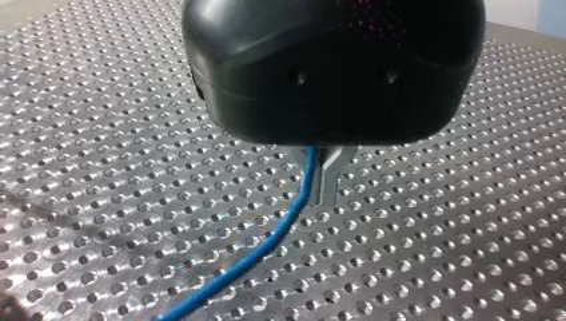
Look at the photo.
### Using depth, how far is point (533, 237) from point (196, 185) (metres)? Leave out the unit.
0.254

### How far back from point (533, 237) is point (535, 44) along the optical axis (metres)? Leave out the unit.
0.260

### What's the depth to point (415, 272) (metres)? Leave out the unit.
0.270

### i need the depth for point (283, 163)
Use metres. Leave out the unit.
0.334

